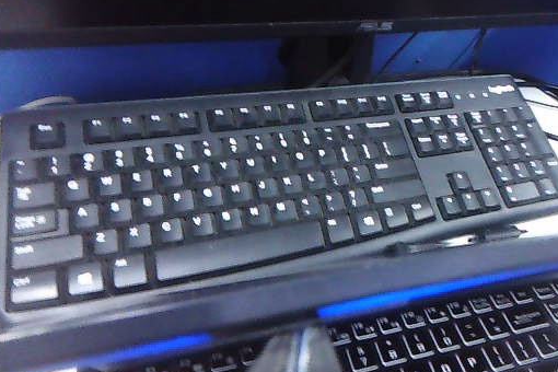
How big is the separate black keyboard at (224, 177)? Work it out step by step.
Real span ≈ 43.3 cm
Endpoints: (0, 220), (533, 120)
Span in the image = sqrt((533 - 0)^2 + (220 - 120)^2) = 542 px
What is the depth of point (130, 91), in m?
0.482
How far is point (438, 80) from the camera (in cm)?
47.6
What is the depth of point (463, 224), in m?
0.398
